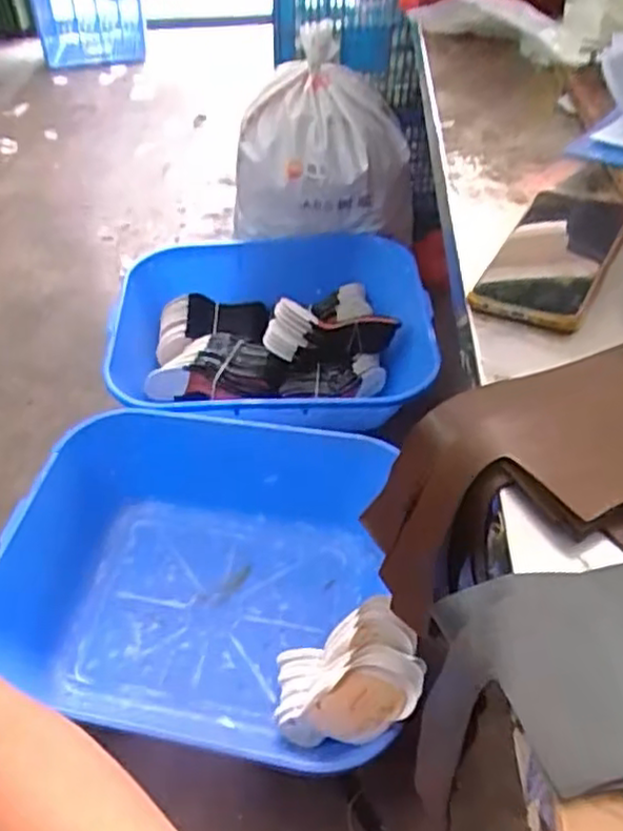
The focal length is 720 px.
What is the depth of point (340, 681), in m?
0.87
